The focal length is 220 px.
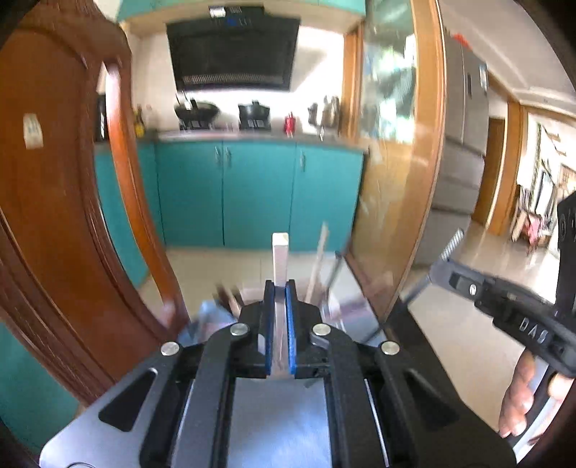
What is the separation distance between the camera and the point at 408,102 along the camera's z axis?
30.91 inches

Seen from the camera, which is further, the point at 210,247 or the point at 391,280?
the point at 210,247

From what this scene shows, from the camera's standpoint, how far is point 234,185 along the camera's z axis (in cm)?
124.9

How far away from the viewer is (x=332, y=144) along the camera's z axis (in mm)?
1187

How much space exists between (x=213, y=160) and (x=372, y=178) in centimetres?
93.2

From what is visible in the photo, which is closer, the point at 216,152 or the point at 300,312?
the point at 300,312

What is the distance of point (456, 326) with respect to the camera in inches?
35.71

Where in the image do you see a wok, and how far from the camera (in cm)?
(198, 109), 113.8 cm

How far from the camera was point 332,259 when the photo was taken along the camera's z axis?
1.52 metres

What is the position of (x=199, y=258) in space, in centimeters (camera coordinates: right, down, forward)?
(-51.6, 17.0, 138.0)

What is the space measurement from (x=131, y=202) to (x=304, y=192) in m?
1.12

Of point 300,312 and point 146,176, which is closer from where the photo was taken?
point 300,312

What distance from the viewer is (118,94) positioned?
199 mm

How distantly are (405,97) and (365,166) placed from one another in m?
0.56

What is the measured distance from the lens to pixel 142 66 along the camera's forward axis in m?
1.19

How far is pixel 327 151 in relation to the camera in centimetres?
120.4

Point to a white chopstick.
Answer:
(280, 252)

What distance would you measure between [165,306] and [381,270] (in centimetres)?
104.7

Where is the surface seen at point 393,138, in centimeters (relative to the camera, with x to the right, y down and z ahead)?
(59.7, -48.3, 96.0)
